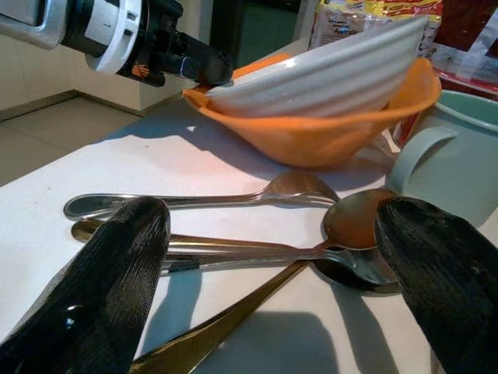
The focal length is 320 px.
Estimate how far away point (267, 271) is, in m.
0.160
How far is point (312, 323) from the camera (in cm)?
14.0
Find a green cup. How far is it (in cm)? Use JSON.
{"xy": [447, 165], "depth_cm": 20.6}
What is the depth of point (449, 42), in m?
0.375
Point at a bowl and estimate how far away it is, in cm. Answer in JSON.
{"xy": [350, 75], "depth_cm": 17.8}
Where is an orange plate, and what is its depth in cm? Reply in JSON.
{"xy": [305, 142], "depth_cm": 20.5}
